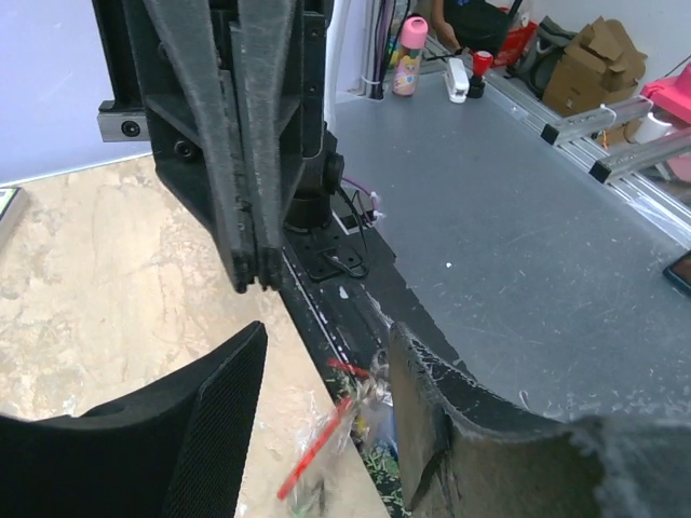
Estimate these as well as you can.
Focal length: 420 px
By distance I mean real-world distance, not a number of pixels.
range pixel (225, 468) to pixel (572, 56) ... 2.65 metres
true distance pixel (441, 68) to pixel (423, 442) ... 0.94 metres
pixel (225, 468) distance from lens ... 0.09 metres
